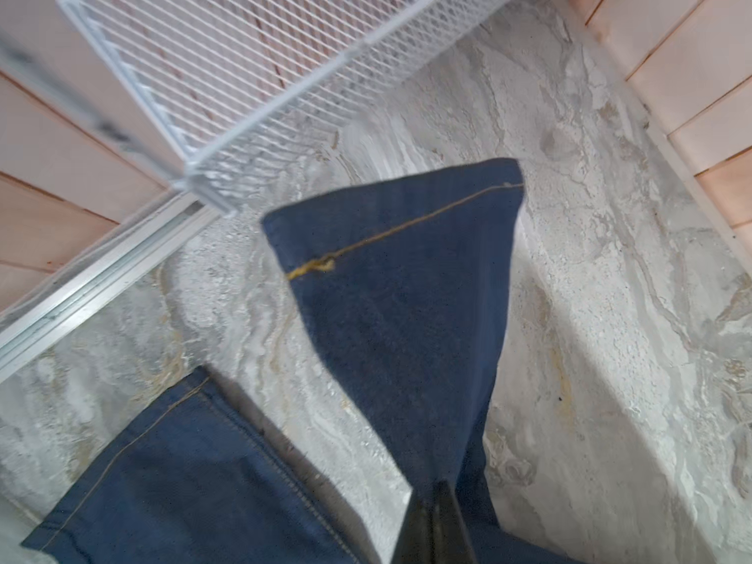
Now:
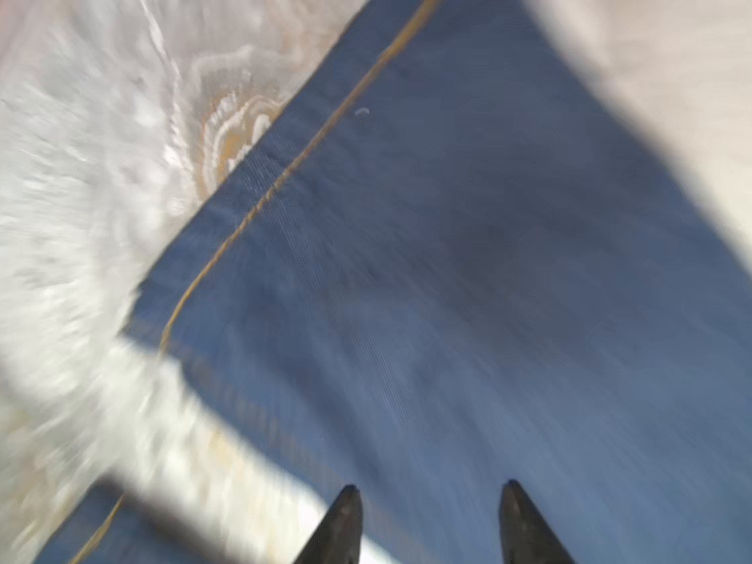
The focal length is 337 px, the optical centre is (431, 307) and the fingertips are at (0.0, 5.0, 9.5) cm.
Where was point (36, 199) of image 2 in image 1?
[228, 242]
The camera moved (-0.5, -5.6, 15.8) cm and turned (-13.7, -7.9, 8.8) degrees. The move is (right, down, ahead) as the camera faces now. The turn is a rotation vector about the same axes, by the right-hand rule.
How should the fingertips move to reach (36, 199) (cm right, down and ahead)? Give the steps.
Match in image 1: (228, 242)
Lens distortion: small
Corrected for the turn = (228, 242) rotated by (13.7, 7.9, -8.8) degrees = (263, 191)
Shift in x = 263 − 36 = 227 px
Pixels from centre = 263 − 431 = -168 px
Depth = (focal length × move right − pixels from centre × move ahead) ÷ shift = (337 × (-0.5) − (-168) × 15.8) ÷ 227 = (-168.5 − (-2654.4)) ÷ 227 = 2485.9 ÷ 227 = 11.0 cm
Right of the camera ≈ -12.9 cm
Down from the camera ≈ -3.3 cm
Offset = (right, down, depth) − fingertips = (-12.9, -3.3, 11.0) − (0.0, 5.0, 9.5) = (-12.9, -8.3, 1.5) cm
Would closing now pinch that exact spot? no
